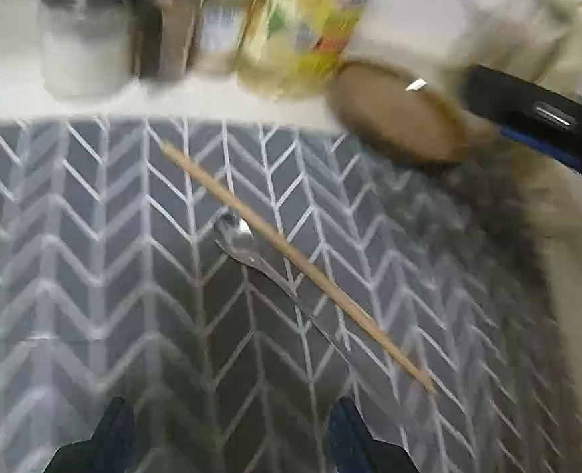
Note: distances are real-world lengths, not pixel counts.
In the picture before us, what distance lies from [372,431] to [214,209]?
16.2 centimetres

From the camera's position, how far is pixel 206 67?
1.071ft

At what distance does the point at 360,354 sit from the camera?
23.2cm

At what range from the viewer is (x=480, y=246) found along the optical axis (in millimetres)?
333

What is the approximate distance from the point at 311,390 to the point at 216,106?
225mm

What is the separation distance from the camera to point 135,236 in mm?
224

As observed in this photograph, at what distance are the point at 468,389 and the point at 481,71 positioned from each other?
0.669ft

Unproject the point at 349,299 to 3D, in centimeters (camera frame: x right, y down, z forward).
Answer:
(3.6, 3.8, 25.1)

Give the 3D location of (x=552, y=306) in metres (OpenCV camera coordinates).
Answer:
(0.252, 0.055, 0.333)

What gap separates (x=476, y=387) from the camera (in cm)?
25.0

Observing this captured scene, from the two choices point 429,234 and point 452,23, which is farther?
point 452,23

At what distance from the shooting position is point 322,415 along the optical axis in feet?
0.67

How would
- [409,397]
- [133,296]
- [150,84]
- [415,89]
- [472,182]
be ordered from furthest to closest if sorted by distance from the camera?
[415,89] → [472,182] → [150,84] → [409,397] → [133,296]

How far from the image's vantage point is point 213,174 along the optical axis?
269 millimetres

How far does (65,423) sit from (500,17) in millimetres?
542

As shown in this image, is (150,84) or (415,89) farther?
(415,89)

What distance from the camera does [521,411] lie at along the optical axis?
255 mm
